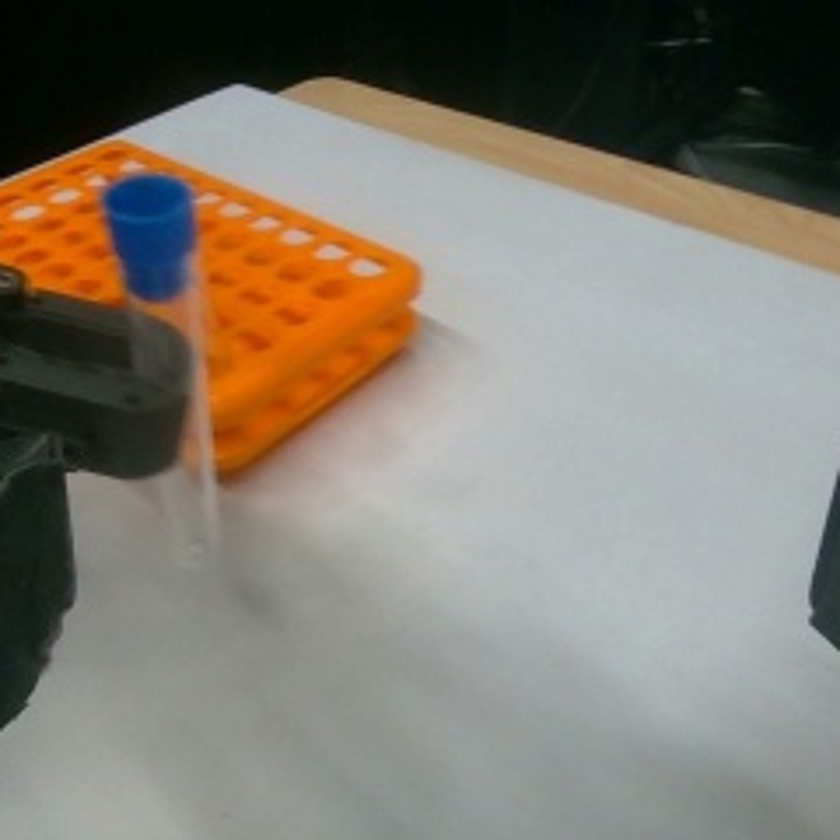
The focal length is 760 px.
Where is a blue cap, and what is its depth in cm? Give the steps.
Location: (148, 201)
Edges: (144, 178), (161, 299)
Size in the image = √((161 − 144)² + (299 − 178)²) = 122 px
Physical size ≈ 2.2 cm
Distance = focal length × physical size / size in the image = 760 × 2.2 / 122 = 13.7 cm
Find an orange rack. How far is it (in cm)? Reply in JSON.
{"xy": [309, 288], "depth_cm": 32.3}
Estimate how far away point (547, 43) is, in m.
1.46
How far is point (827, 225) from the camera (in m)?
0.45
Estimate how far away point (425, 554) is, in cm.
27.7
